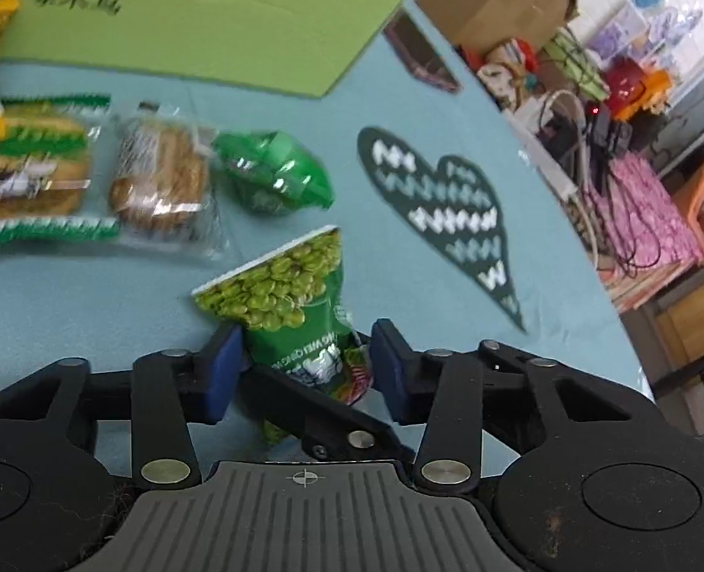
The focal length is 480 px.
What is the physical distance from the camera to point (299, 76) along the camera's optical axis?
0.273 meters

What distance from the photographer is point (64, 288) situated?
147mm

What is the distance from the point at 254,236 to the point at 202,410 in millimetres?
125

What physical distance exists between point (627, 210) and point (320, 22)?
45.29 inches

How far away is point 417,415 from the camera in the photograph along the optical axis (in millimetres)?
107

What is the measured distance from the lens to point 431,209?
12.50 inches

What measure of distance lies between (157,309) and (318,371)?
0.228 feet

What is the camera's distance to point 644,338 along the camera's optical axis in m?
2.326

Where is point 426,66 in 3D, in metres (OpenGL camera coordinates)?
(0.079, 0.219, -0.441)

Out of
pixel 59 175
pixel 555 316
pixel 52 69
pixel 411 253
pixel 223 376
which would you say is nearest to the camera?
pixel 223 376

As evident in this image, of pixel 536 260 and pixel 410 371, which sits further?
pixel 536 260

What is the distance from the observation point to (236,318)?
14.3 centimetres

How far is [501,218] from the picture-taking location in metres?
0.379

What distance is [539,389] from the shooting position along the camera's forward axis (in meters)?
0.091

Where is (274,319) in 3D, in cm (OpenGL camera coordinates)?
(-2.3, -1.0, -14.4)

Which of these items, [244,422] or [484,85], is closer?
[244,422]

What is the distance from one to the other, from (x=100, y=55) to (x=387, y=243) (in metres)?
0.187

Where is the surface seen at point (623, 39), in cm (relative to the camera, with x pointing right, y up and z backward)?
(92.8, 77.0, -123.4)

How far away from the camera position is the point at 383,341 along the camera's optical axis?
13.1cm

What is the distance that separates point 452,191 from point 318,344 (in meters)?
0.239

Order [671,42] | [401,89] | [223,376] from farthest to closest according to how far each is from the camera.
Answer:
1. [671,42]
2. [401,89]
3. [223,376]

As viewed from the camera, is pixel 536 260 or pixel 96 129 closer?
pixel 96 129

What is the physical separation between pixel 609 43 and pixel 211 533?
1662mm
